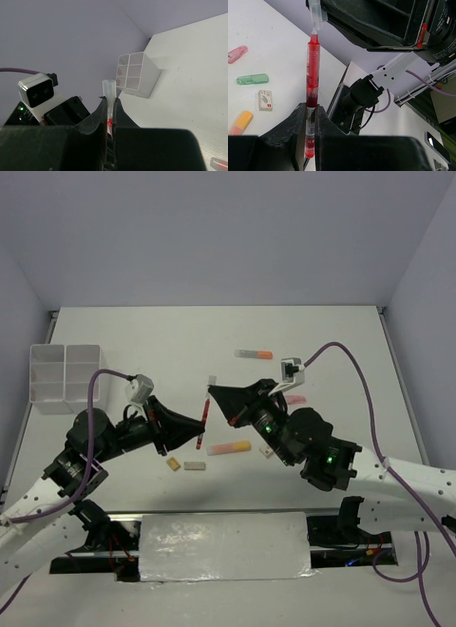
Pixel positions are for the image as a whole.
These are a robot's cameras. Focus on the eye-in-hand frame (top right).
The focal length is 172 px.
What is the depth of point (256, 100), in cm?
43.6
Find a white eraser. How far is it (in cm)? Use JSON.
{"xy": [266, 100], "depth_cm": 43.3}
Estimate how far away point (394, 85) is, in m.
0.805
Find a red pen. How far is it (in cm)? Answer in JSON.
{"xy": [312, 81], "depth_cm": 12.8}
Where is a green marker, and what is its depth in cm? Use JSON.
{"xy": [253, 79], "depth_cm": 45.4}
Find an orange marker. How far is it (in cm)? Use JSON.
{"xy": [241, 122], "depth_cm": 37.1}
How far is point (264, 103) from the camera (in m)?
0.426
